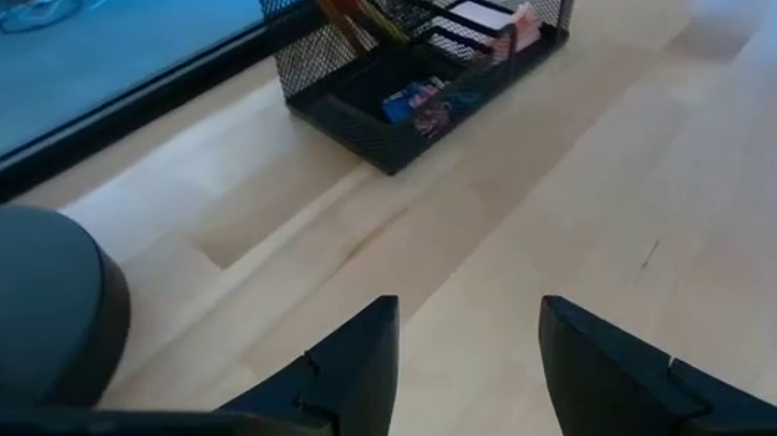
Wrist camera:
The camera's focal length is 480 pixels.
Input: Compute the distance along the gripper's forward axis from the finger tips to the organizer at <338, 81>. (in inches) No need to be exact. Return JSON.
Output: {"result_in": 10}
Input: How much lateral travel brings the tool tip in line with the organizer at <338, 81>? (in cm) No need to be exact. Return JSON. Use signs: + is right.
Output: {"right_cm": -6}
